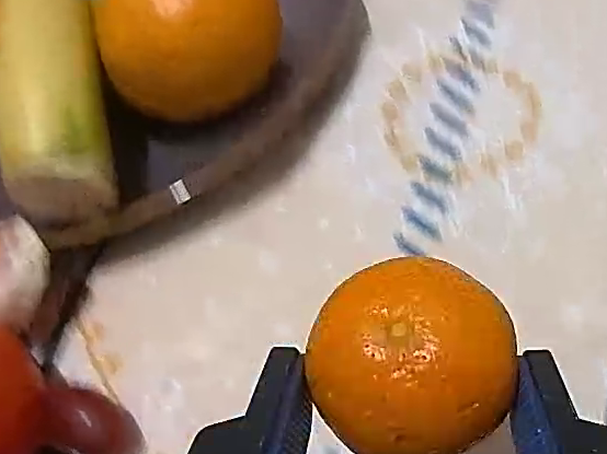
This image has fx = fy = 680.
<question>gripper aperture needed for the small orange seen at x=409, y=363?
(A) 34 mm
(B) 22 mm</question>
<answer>A</answer>
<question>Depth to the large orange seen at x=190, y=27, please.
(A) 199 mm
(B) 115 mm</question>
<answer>A</answer>
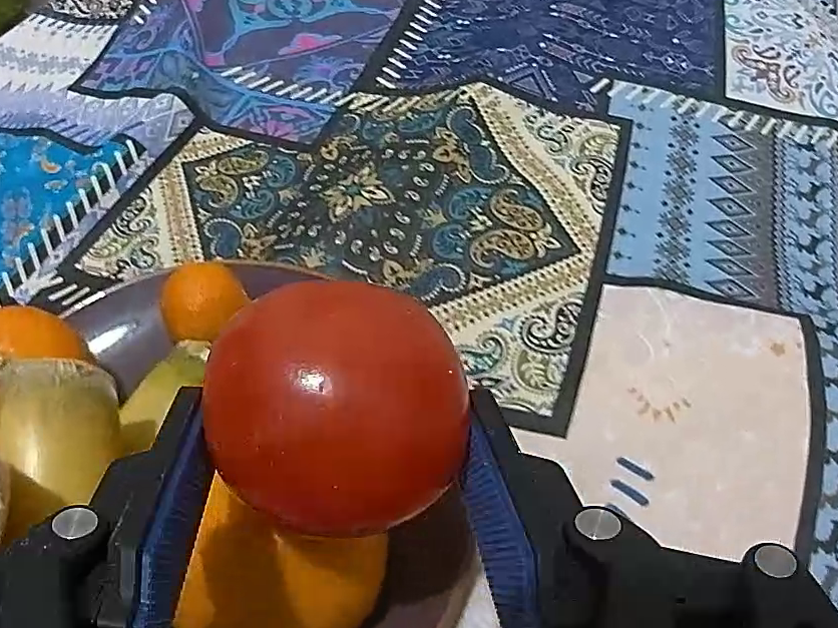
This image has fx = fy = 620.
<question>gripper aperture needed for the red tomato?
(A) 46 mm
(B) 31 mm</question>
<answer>A</answer>
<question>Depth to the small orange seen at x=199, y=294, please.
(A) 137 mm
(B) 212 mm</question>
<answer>B</answer>
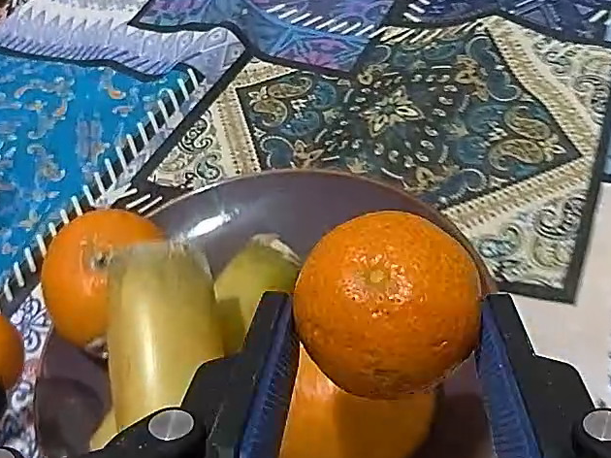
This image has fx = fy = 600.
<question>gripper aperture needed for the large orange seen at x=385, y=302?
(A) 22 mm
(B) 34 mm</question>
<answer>B</answer>
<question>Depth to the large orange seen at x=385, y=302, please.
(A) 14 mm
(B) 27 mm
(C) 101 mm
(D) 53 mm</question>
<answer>C</answer>
